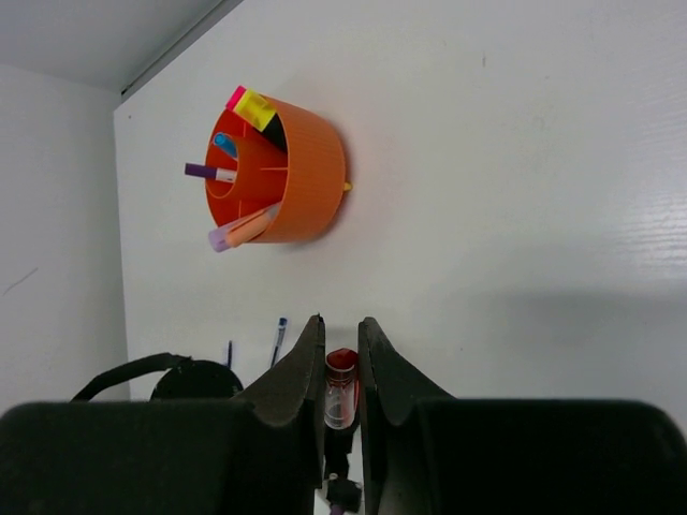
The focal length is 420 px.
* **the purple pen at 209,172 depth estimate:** 41.7 cm
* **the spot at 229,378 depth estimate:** 26.5 cm
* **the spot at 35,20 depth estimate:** 71.6 cm
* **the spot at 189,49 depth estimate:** 67.9 cm
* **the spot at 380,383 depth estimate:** 8.7 cm
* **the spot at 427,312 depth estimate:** 39.3 cm
